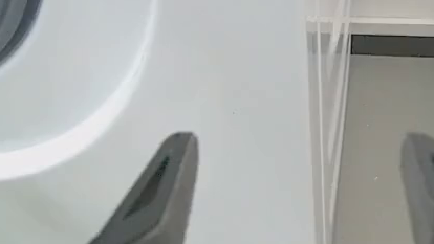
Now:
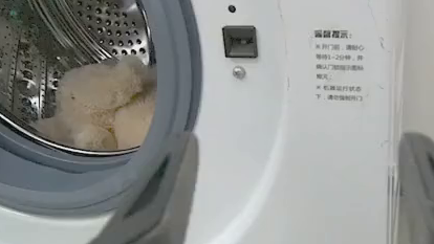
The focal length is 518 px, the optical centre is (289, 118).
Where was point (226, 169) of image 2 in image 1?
[100, 12]
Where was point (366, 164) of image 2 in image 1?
out of view
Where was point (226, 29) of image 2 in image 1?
out of view
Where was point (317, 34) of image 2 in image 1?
out of view
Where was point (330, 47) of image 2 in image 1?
out of view
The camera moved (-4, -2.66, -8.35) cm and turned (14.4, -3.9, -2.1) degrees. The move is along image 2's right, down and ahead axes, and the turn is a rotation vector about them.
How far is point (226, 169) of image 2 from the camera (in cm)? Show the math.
Same point in image 1: (100, 12)
Lens distortion: small
Without the rotation = (100, 12) rotated by (-14.4, 3.9, 2.1) degrees = (144, 139)
Shift in x = 144 - 226 = -82 px
Pixels from centre = 144 - 289 = -145 px
Depth = (focal length × move right - pixels from centre × move ahead) / shift = (518 × (-4) - (-145) × (-8.35)) / (-82) = (-2072 - 1210.75) / (-82) = -3282.75 / (-82) = 40.0 cm
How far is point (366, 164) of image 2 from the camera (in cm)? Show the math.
Same point in image 1: out of view, so can't triangulate
Depth ≈ 34.2 cm
